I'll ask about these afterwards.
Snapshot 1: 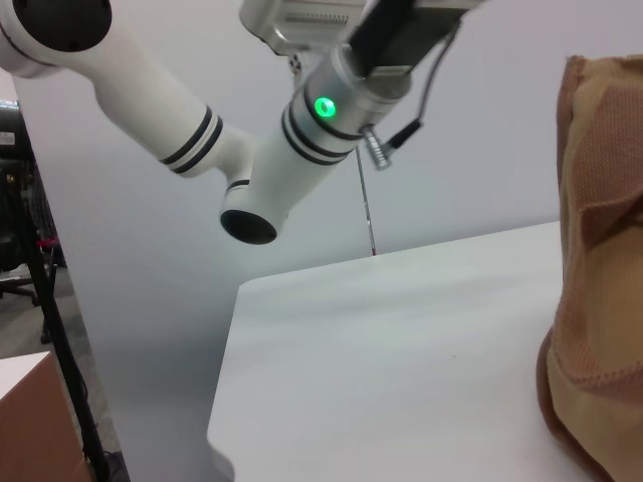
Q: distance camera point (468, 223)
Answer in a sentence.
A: The depth is 85.3 cm.
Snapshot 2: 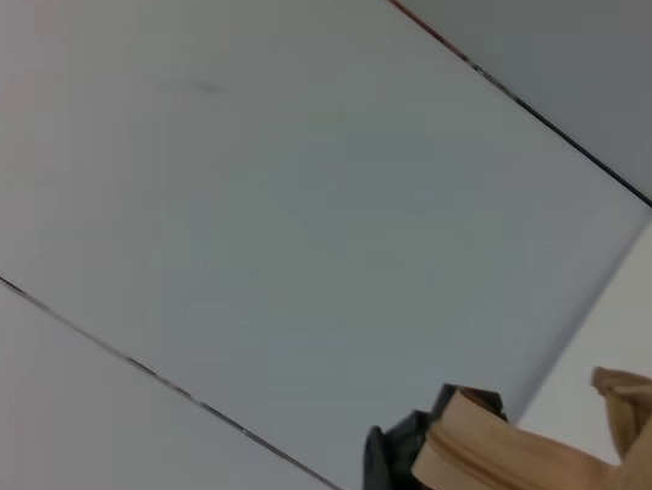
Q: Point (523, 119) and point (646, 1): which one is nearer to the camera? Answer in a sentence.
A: The nearer one is point (646, 1).
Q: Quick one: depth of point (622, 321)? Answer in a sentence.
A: Point (622, 321) sits about 64.6 cm away.
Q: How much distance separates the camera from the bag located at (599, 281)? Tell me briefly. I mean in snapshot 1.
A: About 34.7 cm.
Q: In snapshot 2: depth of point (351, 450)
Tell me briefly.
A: Roughly 70.7 cm from the viewpoint.
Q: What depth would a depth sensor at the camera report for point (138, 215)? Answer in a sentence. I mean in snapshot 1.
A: It's 81.5 cm away.
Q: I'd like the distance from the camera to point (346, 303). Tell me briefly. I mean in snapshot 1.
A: Around 69.8 cm.
